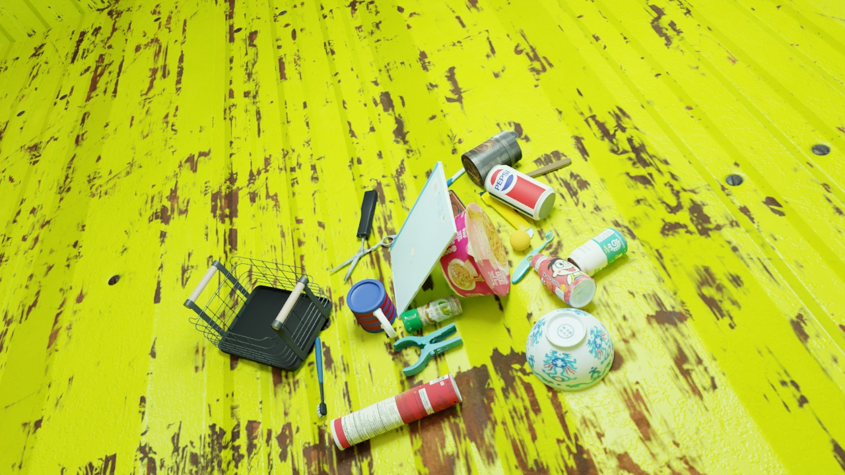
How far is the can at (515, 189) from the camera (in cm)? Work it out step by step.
Opposite edges: (487, 175), (552, 208)
True size parallel to the image plane ≈ 14.6 cm
Size in the image = √((552 − 487)² + (208 − 175)²) = 73 px
Focal length ≈ 610 px
Depth = focal length × true size ÷ size in the image = 610 × 14.6 ÷ 73 = 122.0 cm
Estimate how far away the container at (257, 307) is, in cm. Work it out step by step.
Opposite edges: (192, 290), (326, 327)
True size parallel to the image plane ≈ 26.6 cm
Size in the image = √((326 − 192)² + (327 − 290)²) = 139 px
Depth = focal length × true size ÷ size in the image = 610 × 26.6 ÷ 139 = 116.7 cm
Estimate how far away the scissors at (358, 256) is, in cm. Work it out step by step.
Opposite edges: (344, 277), (396, 235)
True size parallel to the image plane ≈ 14.0 cm
Size in the image = √((396 − 344)² + (277 − 235)²) = 67 px
Depth = focal length × true size ÷ size in the image = 610 × 14.0 ÷ 67 = 127.5 cm
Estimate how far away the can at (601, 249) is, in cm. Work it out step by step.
Opposite edges: (577, 266), (622, 234)
True size parallel to the image plane ≈ 9.9 cm
Size in the image = √((622 − 577)² + (266 − 234)²) = 55 px
Depth = focal length × true size ÷ size in the image = 610 × 9.9 ÷ 55 = 109.8 cm
